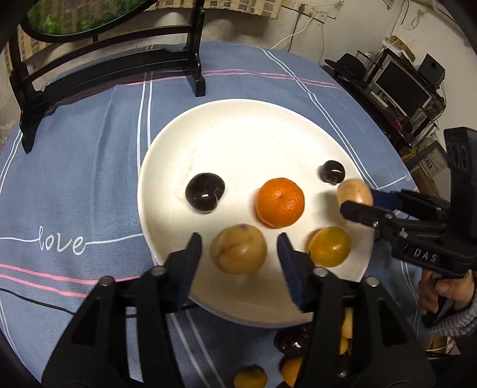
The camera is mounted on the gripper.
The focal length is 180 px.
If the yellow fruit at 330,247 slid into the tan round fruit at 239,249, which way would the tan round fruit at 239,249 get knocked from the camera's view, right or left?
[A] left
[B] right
[A] left
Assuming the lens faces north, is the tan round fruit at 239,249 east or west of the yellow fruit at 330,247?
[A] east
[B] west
[B] west
